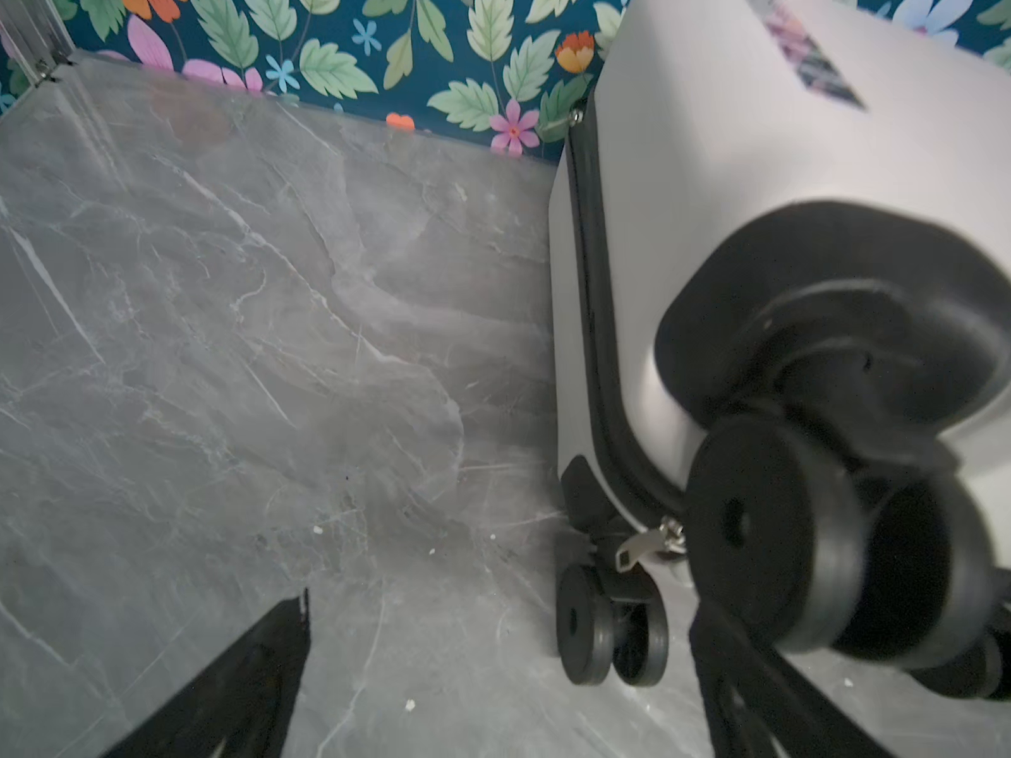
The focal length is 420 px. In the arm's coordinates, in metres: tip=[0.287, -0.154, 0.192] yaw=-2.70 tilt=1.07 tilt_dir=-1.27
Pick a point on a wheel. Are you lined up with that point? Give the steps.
Wheel: at (581, 604)
Where the gripper would land, going straight down: (428, 663)
Offset right in the image ≈ 0.072 m
Offset up in the image ≈ 0.023 m
Image right, in the arm's axes = (cos(yaw), sin(yaw)) = (cos(-2.70), sin(-2.70)) = (-0.904, -0.427)
Image up, in the arm's axes = (-sin(yaw), cos(yaw)) = (0.427, -0.904)
Move = offset right × image right + offset up × image up = 0.072 × (-0.904, -0.427) + 0.023 × (0.427, -0.904) = (-0.055, -0.052) m
Target = tip + move = (0.287, -0.154) + (-0.055, -0.052) = (0.232, -0.206) m
Length of the move = √((-0.055)² + (-0.052)²) = 0.076 m
Lined up (within 0.02 m)? 0.076 ≥ 0.02, so no
